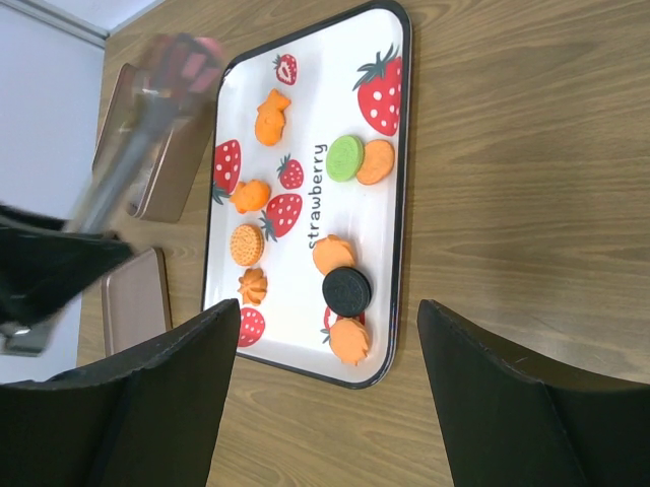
- Suppose the image is rotated 180 degrees. Which of the round orange biscuit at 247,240 or the green cookie at 343,161 would end up nearer the top edge?
- the round orange biscuit
- If a text caption were centered exactly between the round orange biscuit and the black cookie at 346,286, on which side of the caption would the round orange biscuit be: left or right?
- left
- Of the gripper's left or right sides in the wrist camera view, which one has the round orange biscuit?
- left
- Sorting by position in the frame with the lowest in the image listed first, which of the round orange biscuit or the green cookie at 343,161 comes first?
- the round orange biscuit
